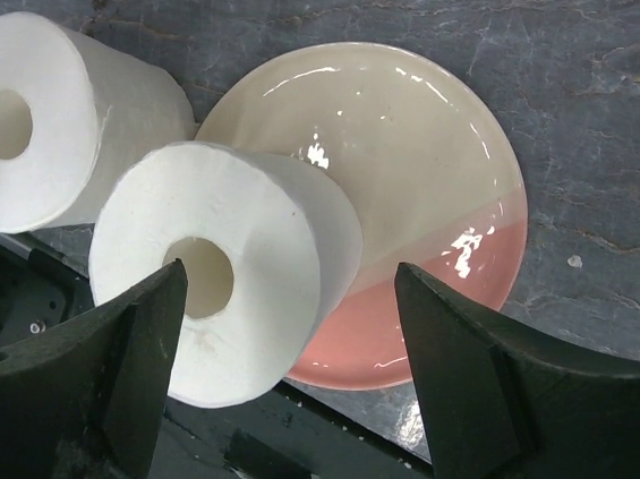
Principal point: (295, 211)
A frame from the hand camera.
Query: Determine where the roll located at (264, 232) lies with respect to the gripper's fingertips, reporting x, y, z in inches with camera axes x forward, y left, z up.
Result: [1.1, 0.4, 0.5]
